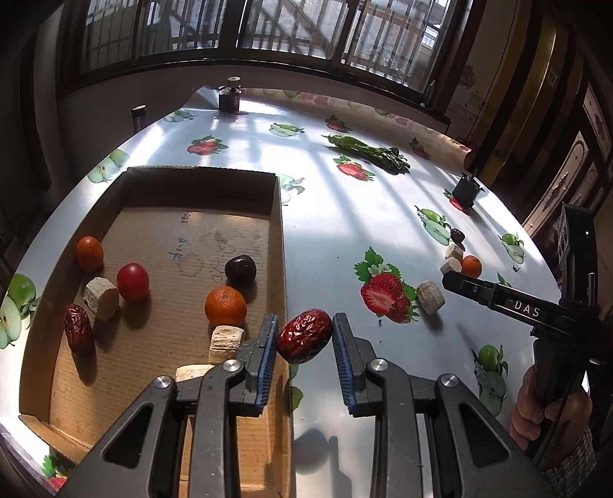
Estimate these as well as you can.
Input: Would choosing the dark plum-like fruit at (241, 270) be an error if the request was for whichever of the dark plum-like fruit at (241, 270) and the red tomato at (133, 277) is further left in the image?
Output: yes
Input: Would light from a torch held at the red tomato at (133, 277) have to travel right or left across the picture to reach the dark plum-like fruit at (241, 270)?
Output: right
